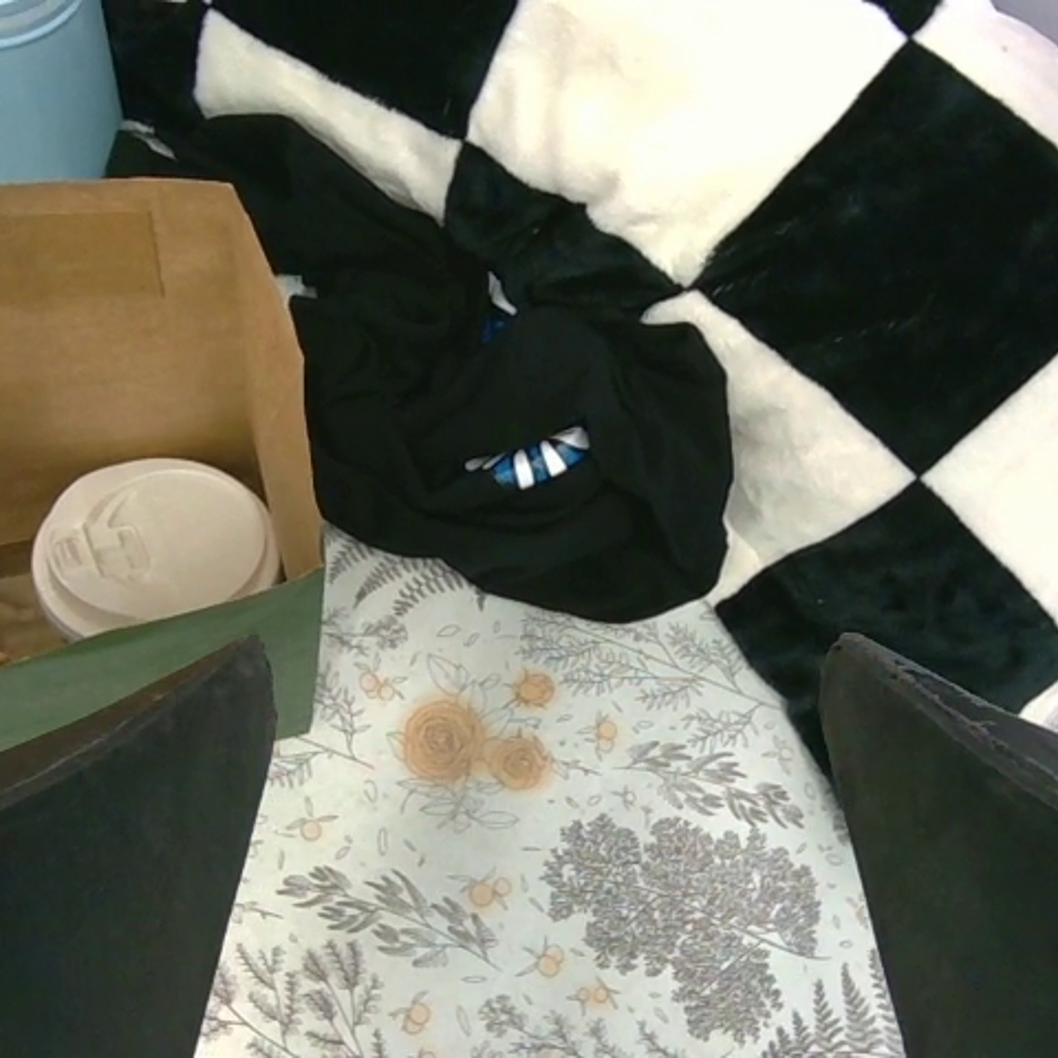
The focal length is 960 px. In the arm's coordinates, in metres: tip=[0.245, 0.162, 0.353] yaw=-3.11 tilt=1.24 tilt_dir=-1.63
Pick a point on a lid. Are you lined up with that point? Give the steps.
Lid: at (153, 547)
Where the gripper would land if lowered vertically: (375, 815)
Offset right in the image ~ -0.097 m
Offset up in the image ~ 0.086 m
Image right, in the arm's axes = (cos(yaw), sin(yaw)) = (cos(-3.11), sin(-3.11)) = (-1.000, -0.032)
Image up, in the arm's axes = (-sin(yaw), cos(yaw)) = (0.032, -1.000)
Move = offset right * image right + offset up * image up = -0.097 * (-1.000, -0.032) + 0.086 * (0.032, -1.000) = (0.100, -0.083) m
Target = tip + move = (0.245, 0.162) + (0.100, -0.083) = (0.345, 0.079) m
Length of the move = sqrt(0.100**2 + (-0.083)**2) = 0.130 m
Lined up (within 0.02 m)? 0.130 >= 0.02, so no
